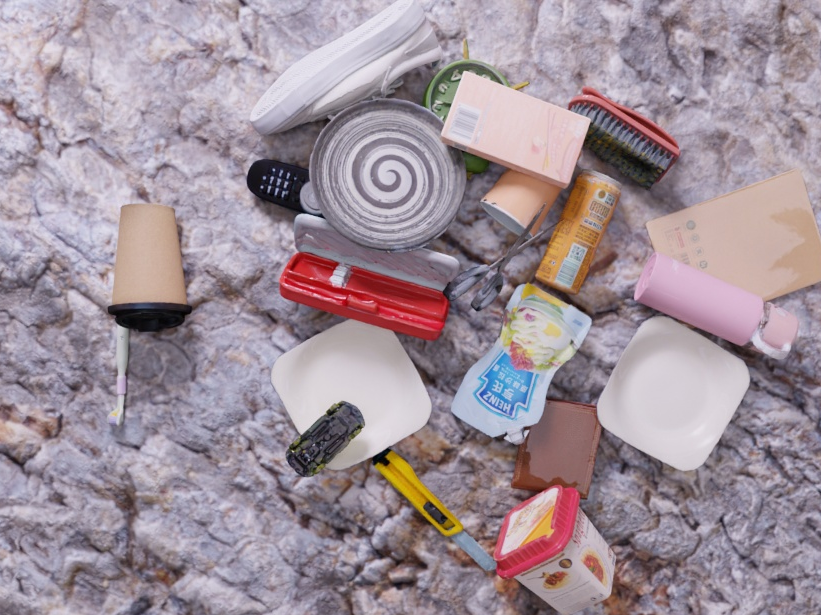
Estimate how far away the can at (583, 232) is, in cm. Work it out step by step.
Edge pixels: (603, 174), (554, 289)
Real size across the line of sight ≈ 15.3 cm
Size in pixels = √((603 − 554)² + (289 − 174)²) = 125 px
Focal length ≈ 920 px
Distance from the camera = focal length × real size / size in pixels = 920 × 15.3 / 125 = 112.6 cm
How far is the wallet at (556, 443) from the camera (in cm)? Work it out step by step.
Edge pixels: (556, 399), (537, 491)
Real size across the line of sight ≈ 11.8 cm
Size in pixels = √((556 − 537)² + (491 − 399)²) = 94 px
Distance from the camera = focal length × real size / size in pixels = 920 × 11.8 / 94 = 115.5 cm
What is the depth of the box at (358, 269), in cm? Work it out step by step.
Edge pixels: (288, 260), (449, 307)
Real size across the line of sight ≈ 19.8 cm
Size in pixels = √((449 − 288)² + (307 − 260)²) = 168 px
Distance from the camera = focal length × real size / size in pixels = 920 × 19.8 / 168 = 108.4 cm
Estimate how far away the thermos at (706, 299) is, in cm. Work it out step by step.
Edge pixels: (641, 273), (794, 342)
Real size across the line of sight ≈ 20.5 cm
Size in pixels = √((794 − 641)² + (342 − 273)²) = 168 px
Distance from the camera = focal length × real size / size in pixels = 920 × 20.5 / 168 = 112.3 cm
